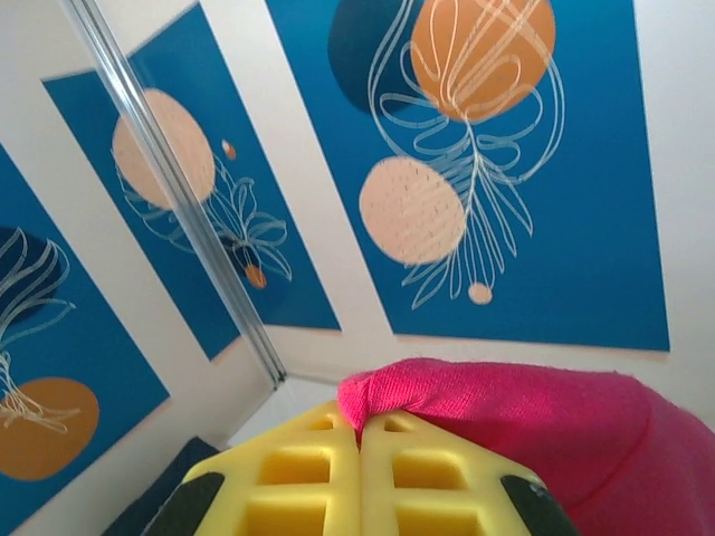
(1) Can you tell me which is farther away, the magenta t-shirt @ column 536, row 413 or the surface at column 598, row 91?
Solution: surface at column 598, row 91
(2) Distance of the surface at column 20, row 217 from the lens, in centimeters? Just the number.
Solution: 70.6
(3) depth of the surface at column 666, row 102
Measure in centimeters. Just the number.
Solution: 41.4
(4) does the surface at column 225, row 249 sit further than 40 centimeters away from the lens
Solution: yep
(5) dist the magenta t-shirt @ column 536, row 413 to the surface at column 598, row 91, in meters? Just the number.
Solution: 0.455
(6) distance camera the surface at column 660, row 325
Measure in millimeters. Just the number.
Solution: 524
